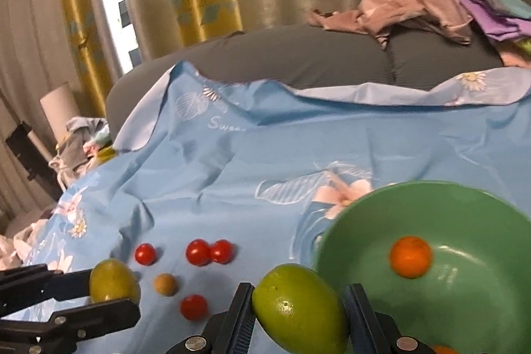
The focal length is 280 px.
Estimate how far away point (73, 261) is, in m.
0.342
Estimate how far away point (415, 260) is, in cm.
24.3
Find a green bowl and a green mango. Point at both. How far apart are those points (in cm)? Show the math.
Green bowl: pixel (509, 216), depth ~ 20.9 cm
Green mango: pixel (301, 312), depth ~ 9.7 cm
Difference in the image plane ~ 19.5 cm
Depth difference = 20.9 - 9.7 = 11.2 cm
Distance = sqrt(difference in the image plane**2 + depth difference**2) = sqrt(19.5**2 + 11.2**2) = 22.5 cm
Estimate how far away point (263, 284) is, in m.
0.108
